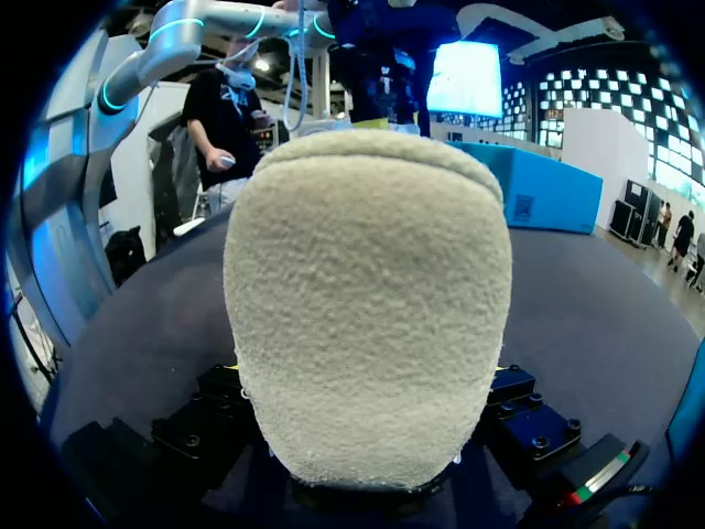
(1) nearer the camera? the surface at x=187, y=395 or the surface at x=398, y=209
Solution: the surface at x=398, y=209
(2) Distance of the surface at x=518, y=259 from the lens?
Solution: ~25.4 cm
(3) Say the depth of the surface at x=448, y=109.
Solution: ~130.3 cm
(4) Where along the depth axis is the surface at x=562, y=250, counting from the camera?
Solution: ~27.7 cm
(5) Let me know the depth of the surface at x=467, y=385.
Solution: ~5.1 cm
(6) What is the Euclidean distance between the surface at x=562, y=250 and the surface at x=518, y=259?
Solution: ~12.4 cm
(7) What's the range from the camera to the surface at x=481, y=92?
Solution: ~111.4 cm
